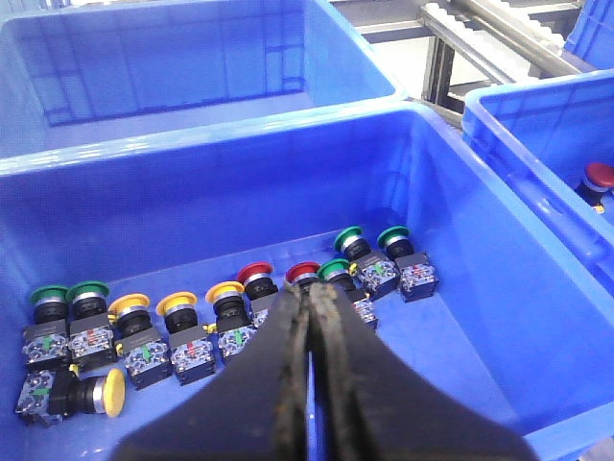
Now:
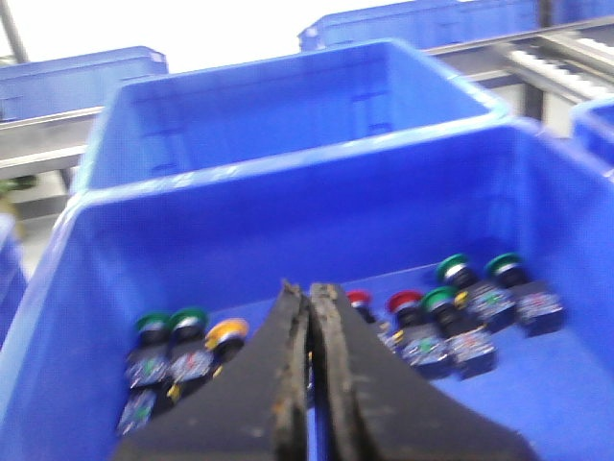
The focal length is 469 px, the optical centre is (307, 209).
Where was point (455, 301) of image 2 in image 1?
[349, 271]
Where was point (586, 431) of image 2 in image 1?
[446, 386]
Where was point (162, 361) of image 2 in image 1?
[61, 337]
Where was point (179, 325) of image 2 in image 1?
[78, 298]
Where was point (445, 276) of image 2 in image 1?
[342, 246]
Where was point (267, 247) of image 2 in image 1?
[172, 218]
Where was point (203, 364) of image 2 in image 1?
[105, 339]
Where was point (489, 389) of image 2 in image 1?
hidden
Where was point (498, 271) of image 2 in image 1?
[387, 242]
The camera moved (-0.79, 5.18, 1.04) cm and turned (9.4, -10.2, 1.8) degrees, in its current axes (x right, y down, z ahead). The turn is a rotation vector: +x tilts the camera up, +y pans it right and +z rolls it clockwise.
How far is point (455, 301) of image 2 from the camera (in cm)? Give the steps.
Match in image 1: (349, 271)
Lens distortion: small
Without the rotation = (349, 271) rotated by (-9.4, 10.2, -1.8) degrees = (442, 353)
Shift in y = 353 - 301 = 52 px
Pixels from centre = 353 - 209 = 144 px
Depth = (focal length * move down - pixels from centre * move ahead) / shift = (469 * 5.18 - 144 * 1.04) / 52 = (2429.42 - 149.76) / 52 = 2279.66 / 52 = 43.8 cm
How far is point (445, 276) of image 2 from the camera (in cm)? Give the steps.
Match in image 1: (342, 246)
Lens distortion: small
Without the rotation = (342, 246) rotated by (-9.4, 10.2, -1.8) degrees = (433, 325)
Shift in y = 325 - 276 = 49 px
Pixels from centre = 325 - 209 = 116 px
Depth = (focal length * move down - pixels from centre * move ahead) / shift = (469 * 5.18 - 116 * 1.04) / 49 = (2429.42 - 120.64) / 49 = 2308.78 / 49 = 47.1 cm
